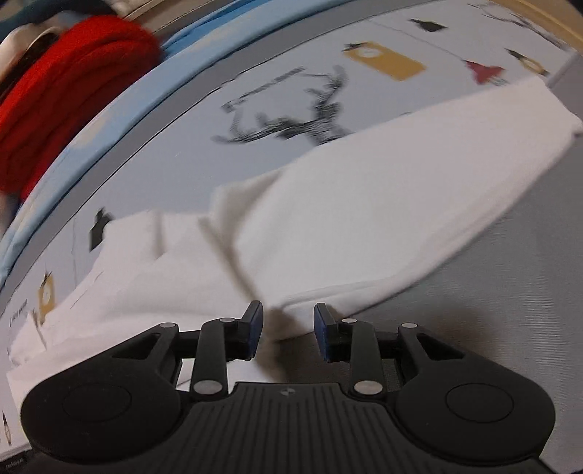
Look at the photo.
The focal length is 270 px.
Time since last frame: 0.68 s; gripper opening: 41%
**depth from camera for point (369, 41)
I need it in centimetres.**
About 31.7 centimetres.

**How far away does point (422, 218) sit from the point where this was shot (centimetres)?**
About 19.3 centimetres.

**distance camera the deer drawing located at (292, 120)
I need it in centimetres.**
About 27.6 centimetres.

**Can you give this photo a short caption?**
Gripper above a crumpled white cloth

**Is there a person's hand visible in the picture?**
No, there isn't.

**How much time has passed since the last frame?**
0.68 s

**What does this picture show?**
A crumpled white cloth lies on a grey surface beside printed fabric with small pictures on it, with something red in the upper left corner and black gripper fingers along the bottom edge.

